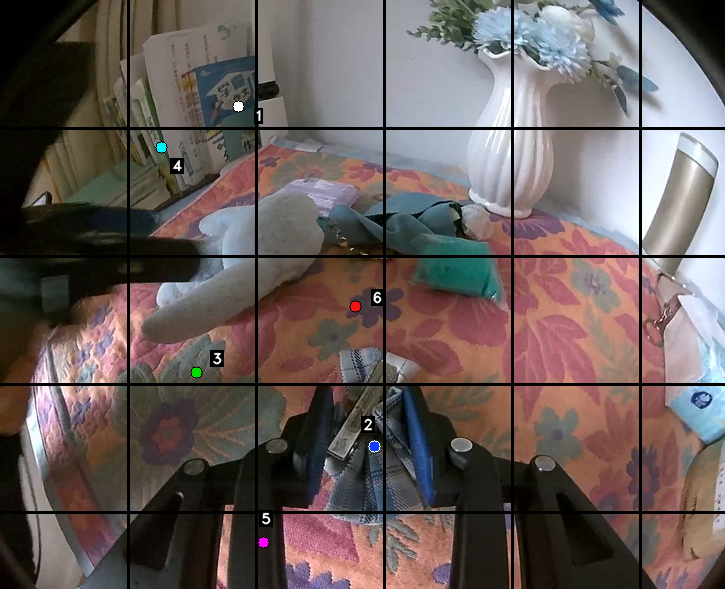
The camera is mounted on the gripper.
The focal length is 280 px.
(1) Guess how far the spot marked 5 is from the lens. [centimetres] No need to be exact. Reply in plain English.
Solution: 4 centimetres from the camera.
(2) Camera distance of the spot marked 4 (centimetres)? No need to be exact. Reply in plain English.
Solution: Estimated at 29 centimetres.
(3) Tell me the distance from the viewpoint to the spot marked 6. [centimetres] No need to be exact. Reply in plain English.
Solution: Roughly 17 centimetres.
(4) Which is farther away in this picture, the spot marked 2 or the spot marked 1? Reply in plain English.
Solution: The spot marked 1 sits farther back.
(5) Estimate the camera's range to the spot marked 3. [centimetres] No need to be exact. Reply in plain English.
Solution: The spot marked 3 sits about 14 centimetres away.
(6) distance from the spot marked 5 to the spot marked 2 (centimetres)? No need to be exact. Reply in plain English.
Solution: That's roughly 7 centimetres.
